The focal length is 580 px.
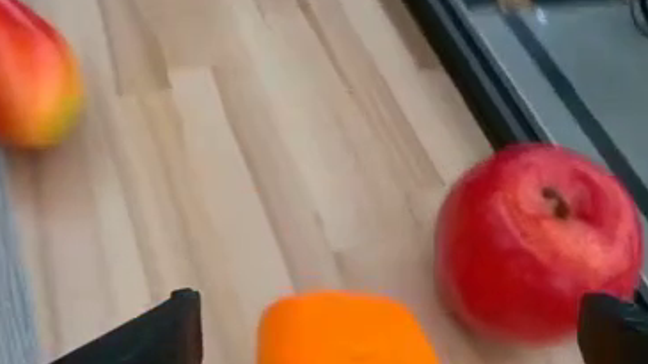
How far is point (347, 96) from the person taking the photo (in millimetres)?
319

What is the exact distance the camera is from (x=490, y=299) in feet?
0.684

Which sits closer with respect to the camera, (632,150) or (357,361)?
(357,361)

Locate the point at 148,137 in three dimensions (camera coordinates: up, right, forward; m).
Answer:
(0.021, -0.084, 0.280)

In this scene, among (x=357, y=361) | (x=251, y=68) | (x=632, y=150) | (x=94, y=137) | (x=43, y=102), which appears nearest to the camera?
(x=357, y=361)

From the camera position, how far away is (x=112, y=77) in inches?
11.74

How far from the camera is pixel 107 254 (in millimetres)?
241

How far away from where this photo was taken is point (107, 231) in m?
0.248

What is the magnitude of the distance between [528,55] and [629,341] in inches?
68.57

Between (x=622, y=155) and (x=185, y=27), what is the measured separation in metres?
1.472

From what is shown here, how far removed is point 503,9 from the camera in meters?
1.808

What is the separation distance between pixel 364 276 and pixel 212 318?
0.228 feet

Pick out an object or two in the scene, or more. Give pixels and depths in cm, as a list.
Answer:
- red apple [538,238]: 19.9 cm

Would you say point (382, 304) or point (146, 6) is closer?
point (382, 304)

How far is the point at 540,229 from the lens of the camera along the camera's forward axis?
0.200 m

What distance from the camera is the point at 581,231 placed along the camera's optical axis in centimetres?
19.9

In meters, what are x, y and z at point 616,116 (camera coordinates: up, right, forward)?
(0.187, 0.835, 1.606)

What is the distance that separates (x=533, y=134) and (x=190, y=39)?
193 millimetres
